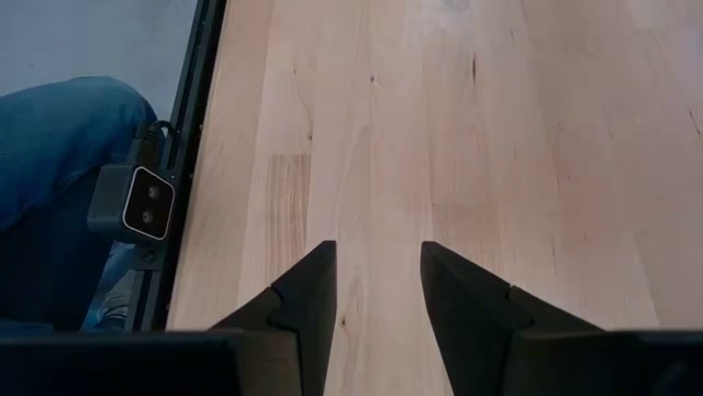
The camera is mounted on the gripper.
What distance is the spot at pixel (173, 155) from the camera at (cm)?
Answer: 29.4 cm.
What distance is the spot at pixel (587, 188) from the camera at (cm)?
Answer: 26.3 cm.
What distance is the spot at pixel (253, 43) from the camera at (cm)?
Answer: 33.1 cm.
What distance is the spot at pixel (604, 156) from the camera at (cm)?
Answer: 27.1 cm.
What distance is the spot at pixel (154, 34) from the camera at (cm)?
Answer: 40.5 cm.
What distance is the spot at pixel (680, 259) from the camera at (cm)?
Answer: 24.2 cm.
